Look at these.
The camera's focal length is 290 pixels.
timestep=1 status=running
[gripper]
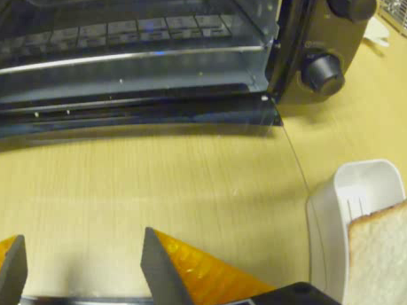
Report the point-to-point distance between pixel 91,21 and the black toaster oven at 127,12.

Roughly 42 millimetres in a straight line.

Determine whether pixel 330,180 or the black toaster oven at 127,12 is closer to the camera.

That's pixel 330,180.

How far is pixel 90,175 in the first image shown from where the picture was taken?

206 millimetres.

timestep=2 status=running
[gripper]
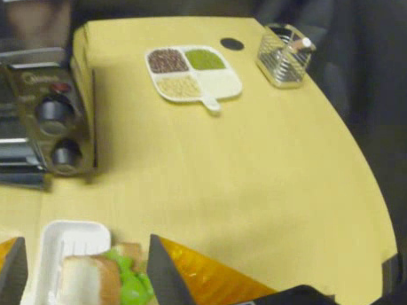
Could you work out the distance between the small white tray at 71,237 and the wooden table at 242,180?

My estimate is 232 millimetres.

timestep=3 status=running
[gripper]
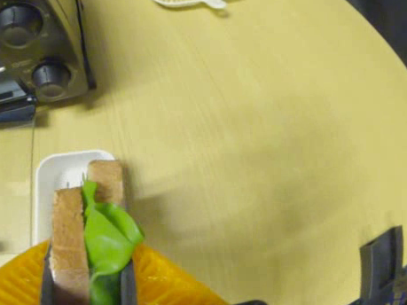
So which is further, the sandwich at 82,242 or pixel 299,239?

Pixel 299,239 is further.

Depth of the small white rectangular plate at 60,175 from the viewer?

238 millimetres from the camera.

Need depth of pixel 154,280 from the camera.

105 millimetres, roughly.

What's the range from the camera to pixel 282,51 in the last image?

348 millimetres from the camera.

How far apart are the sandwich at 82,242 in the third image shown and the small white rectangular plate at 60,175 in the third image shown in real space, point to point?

It's about 154 millimetres.

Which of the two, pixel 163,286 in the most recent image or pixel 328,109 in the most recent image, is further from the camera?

pixel 328,109 in the most recent image

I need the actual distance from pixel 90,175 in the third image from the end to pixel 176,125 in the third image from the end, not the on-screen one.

They're about 86 millimetres apart.

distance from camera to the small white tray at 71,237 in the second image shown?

279 millimetres.

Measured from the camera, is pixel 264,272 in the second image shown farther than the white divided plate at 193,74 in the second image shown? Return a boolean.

False

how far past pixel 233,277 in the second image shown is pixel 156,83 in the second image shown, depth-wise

Just about 357 millimetres.

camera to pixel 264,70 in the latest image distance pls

333 millimetres from the camera.

